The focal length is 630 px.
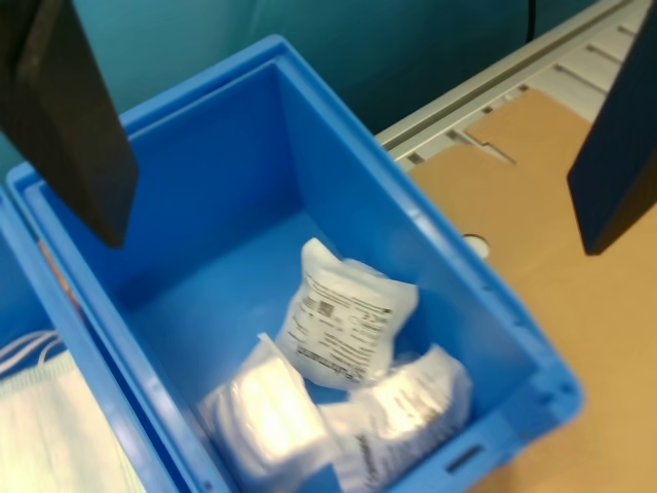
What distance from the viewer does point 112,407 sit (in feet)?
0.81

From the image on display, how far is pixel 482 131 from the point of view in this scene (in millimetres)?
510

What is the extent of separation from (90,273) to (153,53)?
0.762 feet

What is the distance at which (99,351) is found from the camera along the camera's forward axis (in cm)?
25.5

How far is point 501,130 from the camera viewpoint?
0.51 metres

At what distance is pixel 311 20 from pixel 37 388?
1.105 feet

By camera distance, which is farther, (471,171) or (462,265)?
(471,171)

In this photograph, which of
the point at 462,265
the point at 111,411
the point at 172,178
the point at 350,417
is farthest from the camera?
the point at 172,178

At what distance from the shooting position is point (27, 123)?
8.5 centimetres

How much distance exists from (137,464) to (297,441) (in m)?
0.08

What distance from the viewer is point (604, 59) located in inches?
21.61

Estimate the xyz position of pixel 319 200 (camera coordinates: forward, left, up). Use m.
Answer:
(0.386, 0.007, 0.027)

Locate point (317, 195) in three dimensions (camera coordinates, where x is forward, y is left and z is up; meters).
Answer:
(0.385, 0.008, 0.030)

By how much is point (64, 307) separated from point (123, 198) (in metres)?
0.17

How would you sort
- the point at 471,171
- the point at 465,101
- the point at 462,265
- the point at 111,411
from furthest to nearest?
the point at 465,101 > the point at 471,171 > the point at 462,265 > the point at 111,411

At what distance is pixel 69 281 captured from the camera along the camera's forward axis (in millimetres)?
269

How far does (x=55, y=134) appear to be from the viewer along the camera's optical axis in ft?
0.28

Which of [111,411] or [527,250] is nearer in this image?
[111,411]

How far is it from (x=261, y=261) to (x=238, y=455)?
0.13 m

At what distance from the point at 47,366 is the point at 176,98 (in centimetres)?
17.7

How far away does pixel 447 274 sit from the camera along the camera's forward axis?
0.29 meters

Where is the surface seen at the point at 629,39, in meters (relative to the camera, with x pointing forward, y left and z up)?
(0.561, -0.262, 0.181)

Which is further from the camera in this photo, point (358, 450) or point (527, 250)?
point (527, 250)
